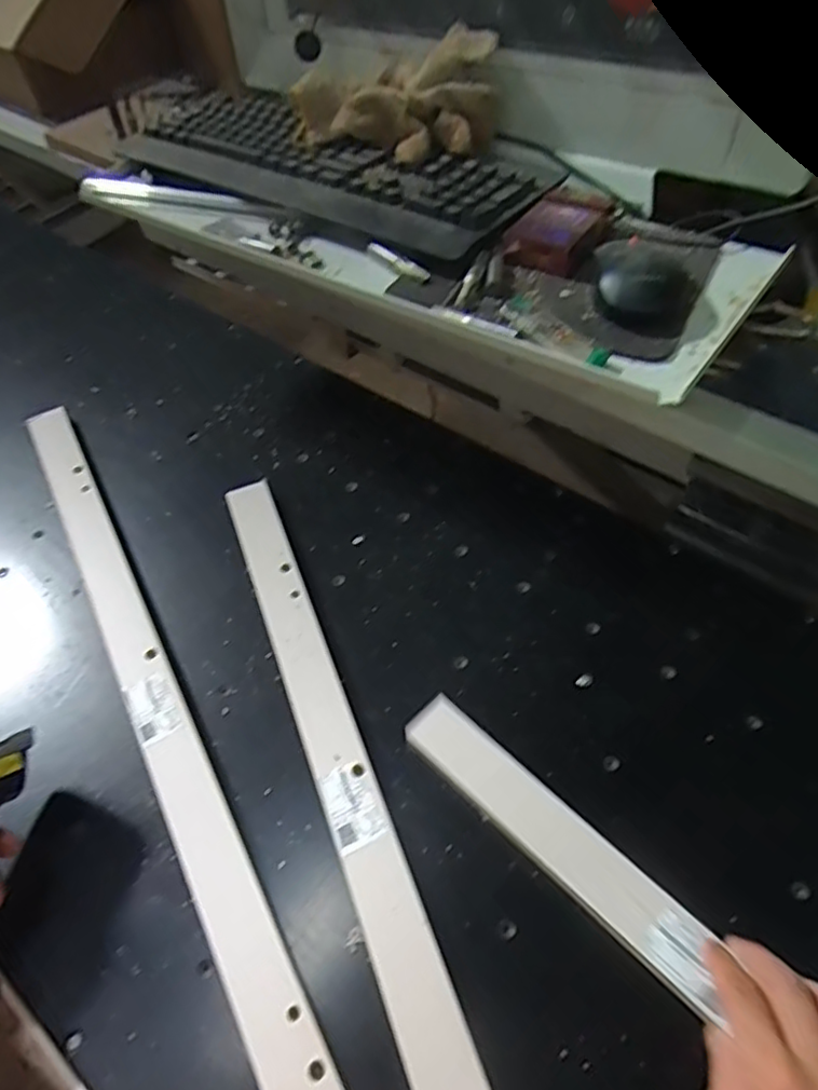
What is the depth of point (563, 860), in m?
0.46
